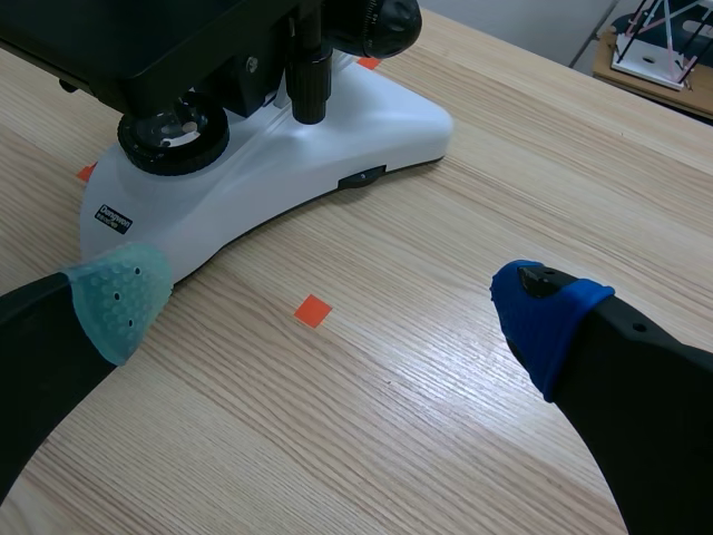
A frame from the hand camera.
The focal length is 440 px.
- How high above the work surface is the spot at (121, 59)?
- about 181mm
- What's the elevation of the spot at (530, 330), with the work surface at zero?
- about 193mm
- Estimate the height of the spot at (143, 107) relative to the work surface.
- about 169mm
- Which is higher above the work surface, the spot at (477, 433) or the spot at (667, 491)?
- the spot at (667, 491)
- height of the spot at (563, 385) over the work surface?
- about 193mm
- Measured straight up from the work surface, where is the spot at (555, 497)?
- about 0mm
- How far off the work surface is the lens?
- about 284mm
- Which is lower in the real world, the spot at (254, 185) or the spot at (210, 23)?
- the spot at (254, 185)
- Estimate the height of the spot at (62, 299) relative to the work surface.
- about 203mm
